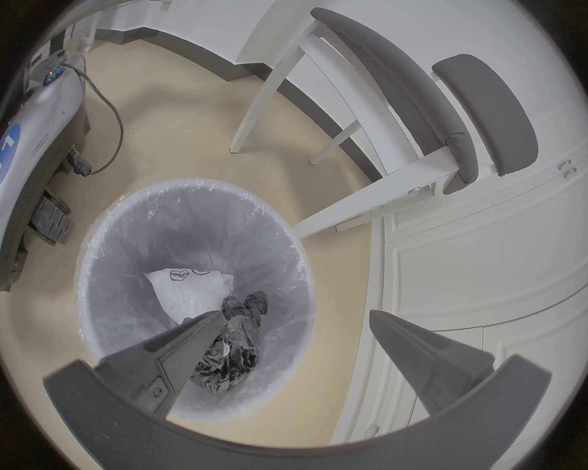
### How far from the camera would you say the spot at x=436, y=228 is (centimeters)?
About 51.4 cm

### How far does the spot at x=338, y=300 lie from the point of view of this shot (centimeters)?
About 54.6 cm

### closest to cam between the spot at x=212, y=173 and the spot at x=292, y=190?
The spot at x=212, y=173

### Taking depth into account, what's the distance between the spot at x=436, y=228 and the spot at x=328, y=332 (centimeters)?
About 58.5 cm

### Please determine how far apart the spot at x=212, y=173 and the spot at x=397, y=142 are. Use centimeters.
About 43.0 cm

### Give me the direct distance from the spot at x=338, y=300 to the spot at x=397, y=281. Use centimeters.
About 25.8 cm

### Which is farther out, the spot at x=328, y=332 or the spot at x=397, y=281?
The spot at x=397, y=281

